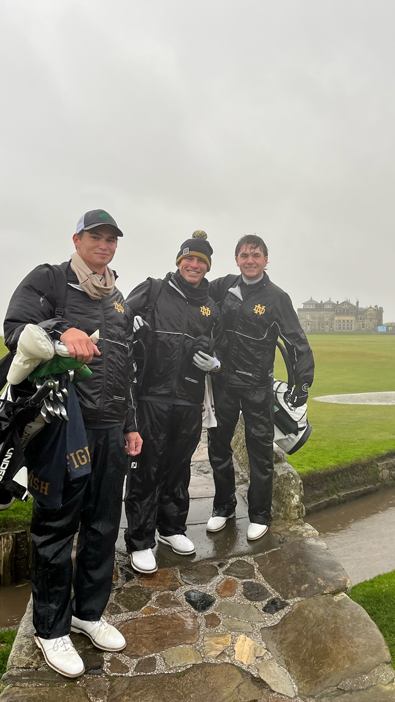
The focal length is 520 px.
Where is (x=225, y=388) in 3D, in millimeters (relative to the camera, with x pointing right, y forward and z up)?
(286, 5160, -377)

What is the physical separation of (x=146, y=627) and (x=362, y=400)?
15.7 m

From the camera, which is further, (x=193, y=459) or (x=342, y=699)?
(x=193, y=459)

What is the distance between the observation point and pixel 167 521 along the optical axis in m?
4.93

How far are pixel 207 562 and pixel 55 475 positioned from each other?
2231mm

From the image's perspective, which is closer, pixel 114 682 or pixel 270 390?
pixel 114 682

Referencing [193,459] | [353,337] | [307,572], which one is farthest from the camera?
[353,337]

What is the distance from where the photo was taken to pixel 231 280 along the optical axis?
5344mm

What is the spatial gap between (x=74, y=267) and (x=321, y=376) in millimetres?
22685

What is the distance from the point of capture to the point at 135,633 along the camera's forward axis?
3.58 m

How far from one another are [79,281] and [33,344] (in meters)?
0.72

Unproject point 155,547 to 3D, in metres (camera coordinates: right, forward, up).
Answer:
(-0.38, 4.65, -1.78)

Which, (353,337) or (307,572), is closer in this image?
(307,572)

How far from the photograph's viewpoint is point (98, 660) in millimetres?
3264

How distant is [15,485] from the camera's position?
2.91 metres

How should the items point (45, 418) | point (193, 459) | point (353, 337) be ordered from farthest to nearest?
point (353, 337)
point (193, 459)
point (45, 418)

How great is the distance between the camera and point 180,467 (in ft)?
15.7

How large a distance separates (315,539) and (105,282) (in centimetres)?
329

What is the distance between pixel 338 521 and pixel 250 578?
15.6 feet

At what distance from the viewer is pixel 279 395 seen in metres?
5.75

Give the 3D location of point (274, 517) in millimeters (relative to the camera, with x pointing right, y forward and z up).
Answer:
(833, 5516, -1810)

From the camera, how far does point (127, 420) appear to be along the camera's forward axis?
3.76m

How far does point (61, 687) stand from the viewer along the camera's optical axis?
299 centimetres
